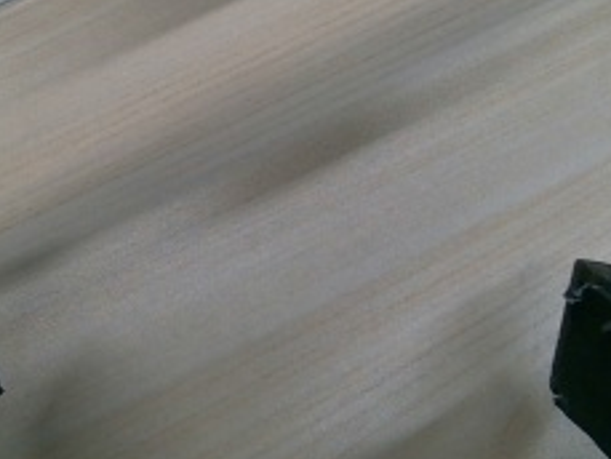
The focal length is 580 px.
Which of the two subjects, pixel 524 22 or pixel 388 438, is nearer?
pixel 388 438

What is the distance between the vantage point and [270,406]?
105 mm

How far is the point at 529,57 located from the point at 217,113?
6.6 centimetres

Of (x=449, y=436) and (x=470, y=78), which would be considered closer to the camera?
(x=449, y=436)

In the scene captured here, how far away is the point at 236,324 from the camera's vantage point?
0.355 ft

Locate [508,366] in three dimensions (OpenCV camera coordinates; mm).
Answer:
(36, 25, 110)

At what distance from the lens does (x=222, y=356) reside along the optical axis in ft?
0.349

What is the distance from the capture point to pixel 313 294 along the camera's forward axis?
4.38 inches

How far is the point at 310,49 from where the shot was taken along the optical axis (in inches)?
4.97

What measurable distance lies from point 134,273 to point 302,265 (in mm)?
33

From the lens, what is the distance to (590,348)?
84mm

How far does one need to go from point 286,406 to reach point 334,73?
0.225ft

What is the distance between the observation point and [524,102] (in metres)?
0.126

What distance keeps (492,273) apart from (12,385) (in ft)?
0.305

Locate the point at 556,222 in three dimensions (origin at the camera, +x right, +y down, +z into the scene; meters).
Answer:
(0.047, -0.001, 0.119)

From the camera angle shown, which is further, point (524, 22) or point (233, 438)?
point (524, 22)

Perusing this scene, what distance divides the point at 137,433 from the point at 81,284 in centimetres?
3.0

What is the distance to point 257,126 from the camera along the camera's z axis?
120 mm

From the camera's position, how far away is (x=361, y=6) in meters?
0.130

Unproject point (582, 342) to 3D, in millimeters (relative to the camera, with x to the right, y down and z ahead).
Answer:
(38, 16, 85)

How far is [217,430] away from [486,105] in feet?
0.275
